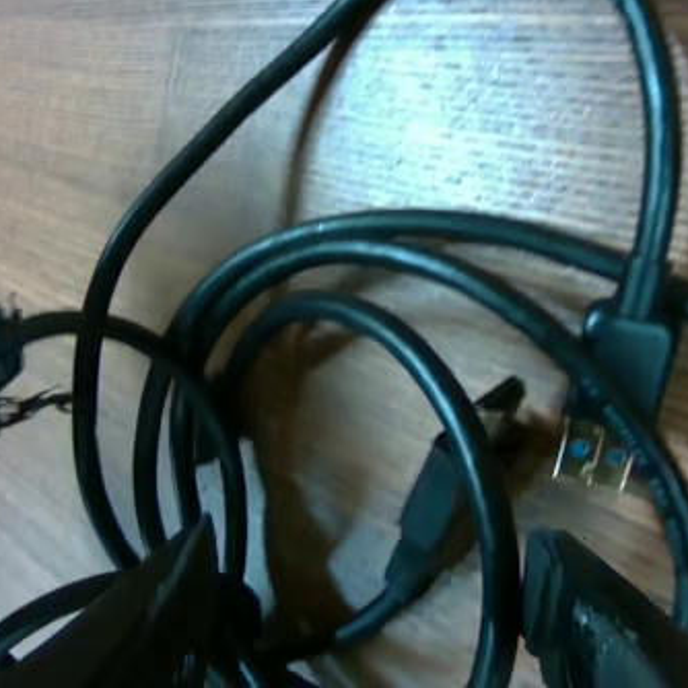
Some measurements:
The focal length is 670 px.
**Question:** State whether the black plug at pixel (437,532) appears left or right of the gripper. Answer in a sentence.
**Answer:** To reach the black plug at pixel (437,532), the hand has to go right.

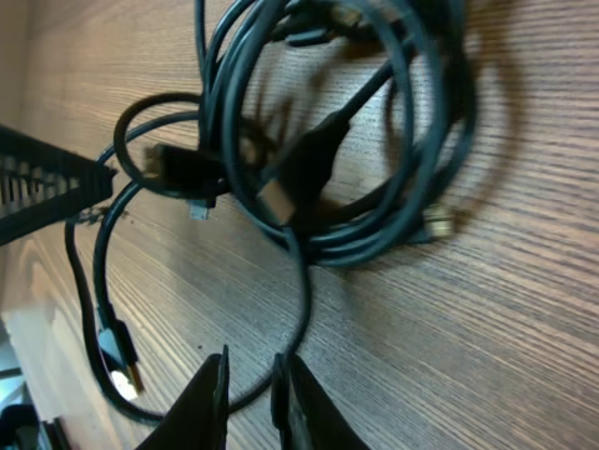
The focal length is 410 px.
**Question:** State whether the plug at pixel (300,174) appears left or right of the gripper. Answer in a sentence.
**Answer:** To reach the plug at pixel (300,174), the hand has to go right.

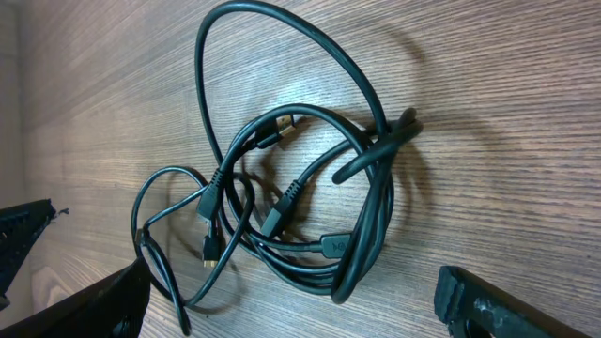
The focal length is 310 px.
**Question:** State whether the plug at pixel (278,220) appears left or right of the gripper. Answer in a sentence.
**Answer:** To reach the plug at pixel (278,220), the hand has to go left.

